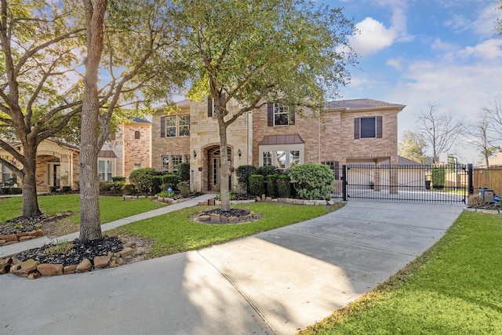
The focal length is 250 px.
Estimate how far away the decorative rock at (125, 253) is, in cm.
496.1
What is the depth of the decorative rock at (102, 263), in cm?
452.0
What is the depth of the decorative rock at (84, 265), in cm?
435.5
